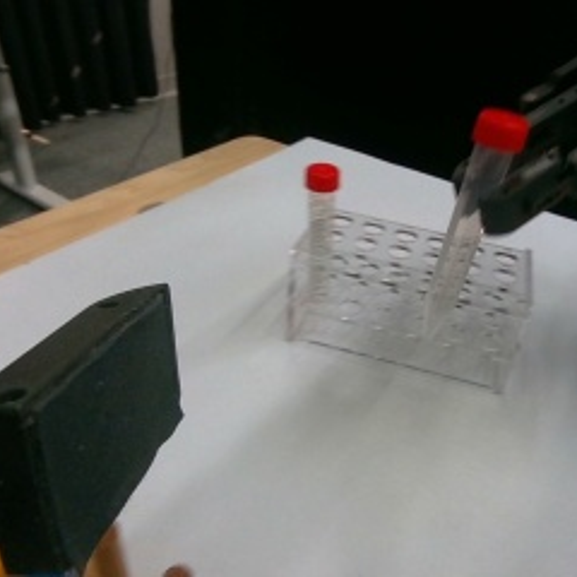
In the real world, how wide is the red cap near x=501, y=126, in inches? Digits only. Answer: 0.8
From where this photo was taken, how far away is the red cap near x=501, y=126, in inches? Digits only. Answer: 8.1
